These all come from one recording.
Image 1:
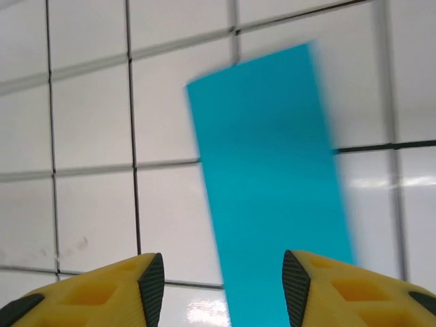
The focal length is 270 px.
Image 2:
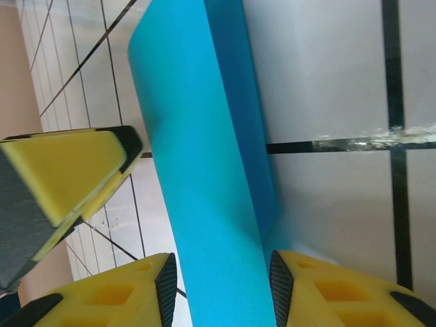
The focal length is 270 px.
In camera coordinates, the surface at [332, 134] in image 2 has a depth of 9 centimeters.
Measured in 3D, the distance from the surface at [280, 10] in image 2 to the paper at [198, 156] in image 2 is 6 centimeters.
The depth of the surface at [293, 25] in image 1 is 19 centimeters.
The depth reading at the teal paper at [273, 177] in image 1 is 20 centimeters.
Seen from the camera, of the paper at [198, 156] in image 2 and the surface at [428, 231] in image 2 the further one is the paper at [198, 156] in image 2.
